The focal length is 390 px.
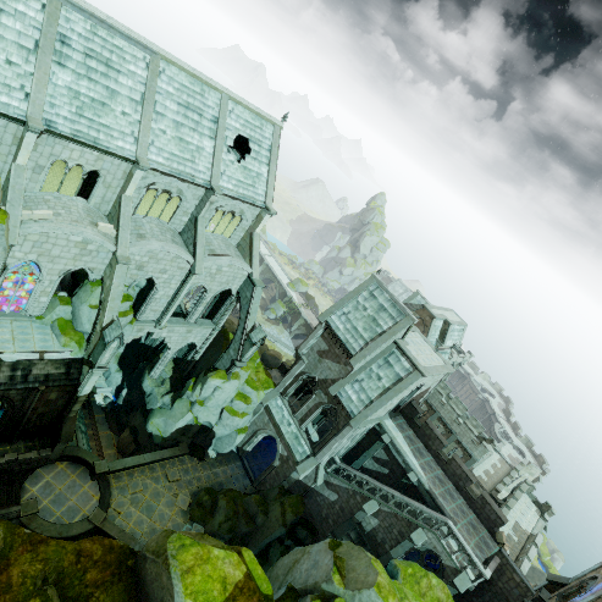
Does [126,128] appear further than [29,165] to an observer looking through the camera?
Yes

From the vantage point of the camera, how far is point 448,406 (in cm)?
5203

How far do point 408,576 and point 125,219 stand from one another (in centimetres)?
2779

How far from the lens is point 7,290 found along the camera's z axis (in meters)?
34.3

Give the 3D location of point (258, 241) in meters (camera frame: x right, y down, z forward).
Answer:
(-3.78, -5.37, 33.95)

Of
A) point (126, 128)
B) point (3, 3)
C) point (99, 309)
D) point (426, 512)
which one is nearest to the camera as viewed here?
point (3, 3)

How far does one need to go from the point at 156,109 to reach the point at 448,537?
3465cm

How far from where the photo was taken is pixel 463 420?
177 feet

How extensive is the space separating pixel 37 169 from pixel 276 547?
3202cm

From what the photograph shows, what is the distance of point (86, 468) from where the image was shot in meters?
30.0

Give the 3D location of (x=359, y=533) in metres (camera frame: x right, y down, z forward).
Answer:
(4.45, 17.55, 31.66)

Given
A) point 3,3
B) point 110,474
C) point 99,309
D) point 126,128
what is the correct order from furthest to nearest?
point 110,474
point 99,309
point 126,128
point 3,3

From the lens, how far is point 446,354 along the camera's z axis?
1512 inches

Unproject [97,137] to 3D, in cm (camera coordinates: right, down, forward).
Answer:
(-1217, -980, 2233)

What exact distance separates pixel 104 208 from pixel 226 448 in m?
23.3

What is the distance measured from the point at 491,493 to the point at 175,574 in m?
50.5

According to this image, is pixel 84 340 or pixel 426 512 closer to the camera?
pixel 84 340

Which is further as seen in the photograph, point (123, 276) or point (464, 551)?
point (464, 551)

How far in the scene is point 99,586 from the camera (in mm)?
12476

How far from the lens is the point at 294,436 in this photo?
35469 mm

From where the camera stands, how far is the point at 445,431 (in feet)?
172

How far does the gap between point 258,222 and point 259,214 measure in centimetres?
76

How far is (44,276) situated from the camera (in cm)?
2338
